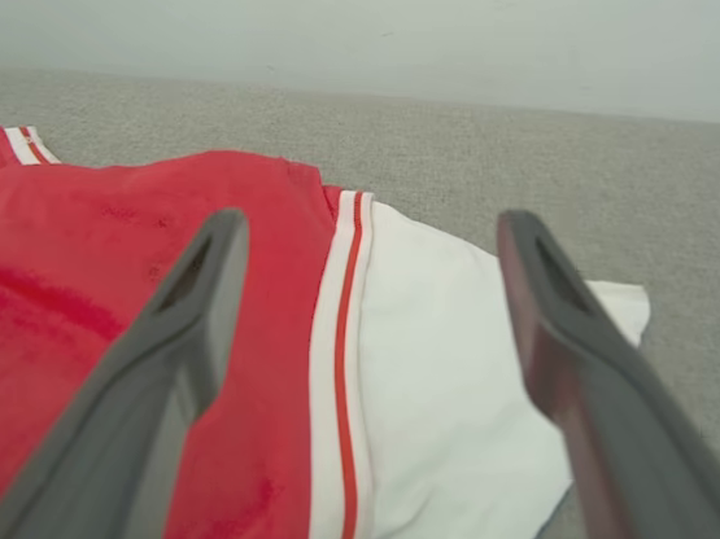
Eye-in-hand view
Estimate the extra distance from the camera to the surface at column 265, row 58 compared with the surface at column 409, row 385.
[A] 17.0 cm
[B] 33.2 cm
B
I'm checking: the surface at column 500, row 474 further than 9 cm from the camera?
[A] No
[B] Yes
B
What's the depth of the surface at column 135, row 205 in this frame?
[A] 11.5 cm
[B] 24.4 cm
B
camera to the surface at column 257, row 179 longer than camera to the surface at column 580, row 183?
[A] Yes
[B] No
B
